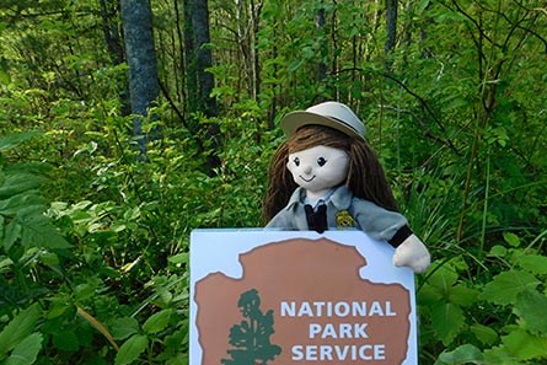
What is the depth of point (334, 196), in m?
0.503
